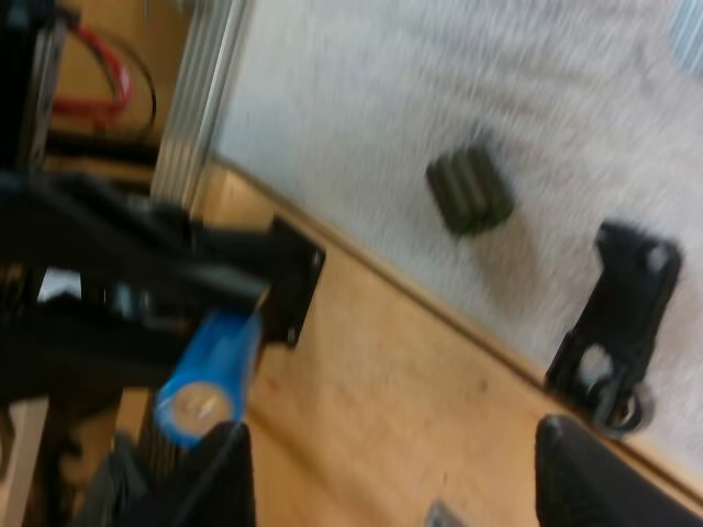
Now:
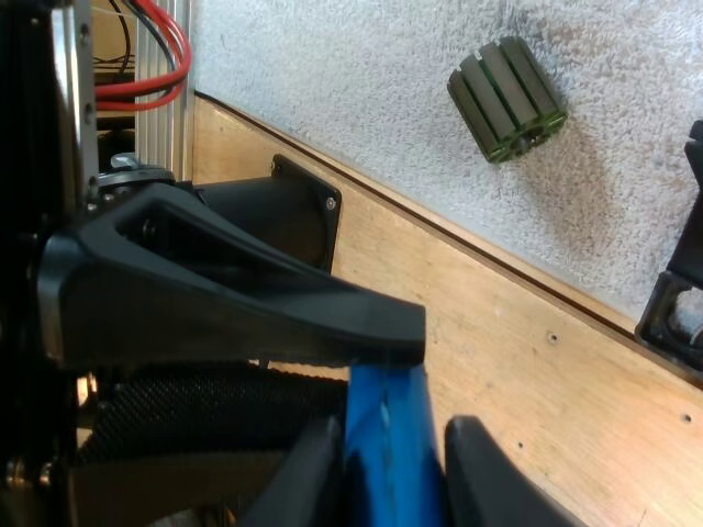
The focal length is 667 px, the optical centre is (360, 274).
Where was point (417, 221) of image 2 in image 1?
[387, 281]
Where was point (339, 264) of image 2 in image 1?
[315, 311]
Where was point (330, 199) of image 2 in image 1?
[316, 256]
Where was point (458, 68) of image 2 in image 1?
[435, 165]
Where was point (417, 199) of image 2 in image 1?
[390, 263]
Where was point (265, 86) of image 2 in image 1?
[276, 159]
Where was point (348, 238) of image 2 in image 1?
[326, 292]
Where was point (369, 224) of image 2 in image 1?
[346, 281]
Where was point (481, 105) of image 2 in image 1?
[450, 190]
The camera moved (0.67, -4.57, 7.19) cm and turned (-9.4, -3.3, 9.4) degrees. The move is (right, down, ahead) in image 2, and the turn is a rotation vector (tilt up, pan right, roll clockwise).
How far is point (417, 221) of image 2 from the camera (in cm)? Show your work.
In image 1: (387, 281)
Lens distortion: small
With the camera's turn undone = (387, 281) rotated by (9.4, 3.3, -9.4) degrees = (418, 163)
Shift in y = 163 − 221 = -58 px
Pixels from centre = 163 − 274 = -111 px
Depth = (focal length × move down − pixels from centre × move ahead) / shift = (667 × (-4.57) − (-111) × 7.19) / (-58) = (-3048.19 − (-798.09)) / (-58) = -2250.1 / (-58) = 38.8 cm
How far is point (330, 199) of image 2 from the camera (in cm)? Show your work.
In image 1: (316, 256)
Lens distortion: small
With the camera's turn undone = (316, 256) rotated by (9.4, 3.3, -9.4) degrees = (343, 150)
Shift in y = 150 − 199 = -49 px
Pixels from centre = 150 − 274 = -124 px
Depth = (focal length × move down − pixels from centre × move ahead) / shift = (667 × (-4.57) − (-124) × 7.19) / (-49) = (-3048.19 − (-891.56)) / (-49) = -2156.63 / (-49) = 44.0 cm
